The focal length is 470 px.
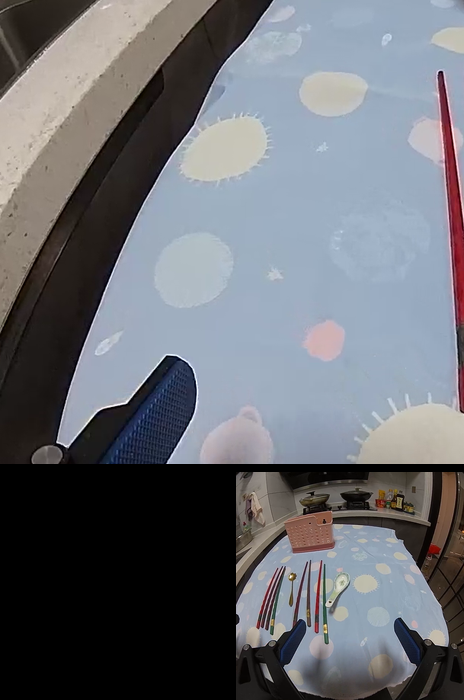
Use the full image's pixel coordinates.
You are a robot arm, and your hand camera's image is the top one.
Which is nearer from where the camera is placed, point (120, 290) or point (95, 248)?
point (120, 290)

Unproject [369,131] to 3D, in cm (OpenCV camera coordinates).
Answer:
(8.6, -6.5, 28.4)

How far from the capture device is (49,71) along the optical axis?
34.5cm

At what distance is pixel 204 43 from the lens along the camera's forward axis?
45.2cm

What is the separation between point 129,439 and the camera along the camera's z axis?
0.287ft

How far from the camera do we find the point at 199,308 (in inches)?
9.67

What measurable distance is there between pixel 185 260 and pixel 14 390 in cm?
13.5

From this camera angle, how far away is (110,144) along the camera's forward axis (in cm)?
33.3

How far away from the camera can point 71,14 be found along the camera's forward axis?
601 mm

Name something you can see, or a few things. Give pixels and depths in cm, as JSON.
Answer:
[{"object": "blue cloth", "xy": [306, 219], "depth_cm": 25.8}]

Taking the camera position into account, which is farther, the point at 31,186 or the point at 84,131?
the point at 84,131

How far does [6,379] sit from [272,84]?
274mm

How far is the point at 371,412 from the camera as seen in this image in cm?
18.3

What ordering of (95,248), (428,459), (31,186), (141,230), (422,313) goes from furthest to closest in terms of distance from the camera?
(95,248), (141,230), (31,186), (422,313), (428,459)

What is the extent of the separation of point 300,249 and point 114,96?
18.3 cm

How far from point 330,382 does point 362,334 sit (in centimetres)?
2.7

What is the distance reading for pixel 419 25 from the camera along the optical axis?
350 mm

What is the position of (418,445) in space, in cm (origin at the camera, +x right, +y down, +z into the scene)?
(7.0, 8.9, 16.7)
